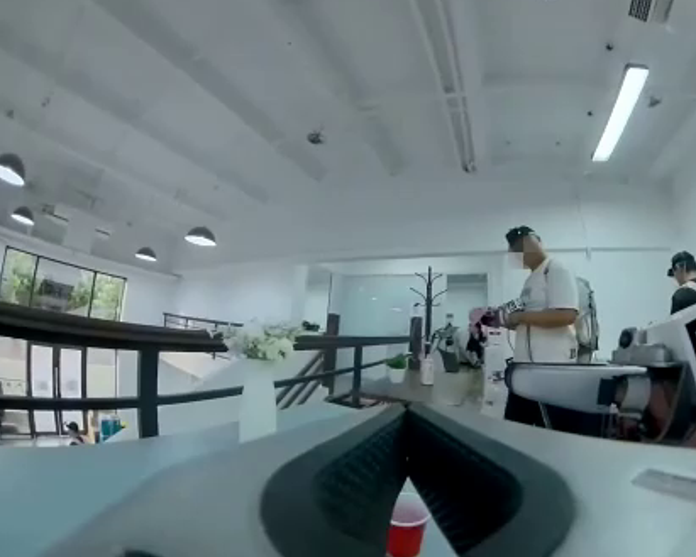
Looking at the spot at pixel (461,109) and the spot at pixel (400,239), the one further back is the spot at pixel (400,239).
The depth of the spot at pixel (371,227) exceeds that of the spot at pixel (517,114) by 1.73 m.
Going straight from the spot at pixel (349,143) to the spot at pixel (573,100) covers 2.85 m.
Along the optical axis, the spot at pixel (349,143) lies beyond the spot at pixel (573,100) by 1.73 m.
